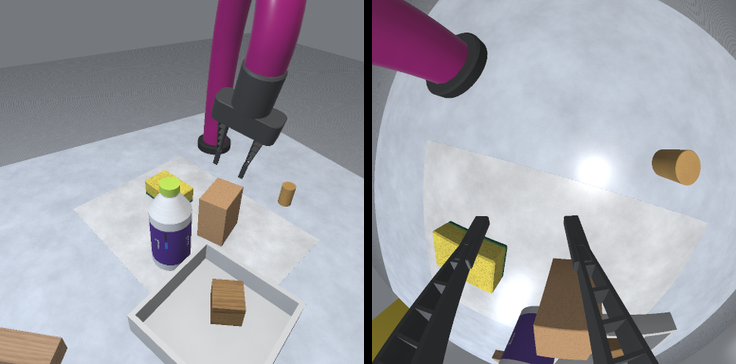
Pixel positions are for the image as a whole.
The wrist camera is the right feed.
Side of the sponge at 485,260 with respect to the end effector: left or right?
left
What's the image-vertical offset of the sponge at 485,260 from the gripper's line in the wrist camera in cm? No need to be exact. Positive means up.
-7
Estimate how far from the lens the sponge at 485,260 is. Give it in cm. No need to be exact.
16
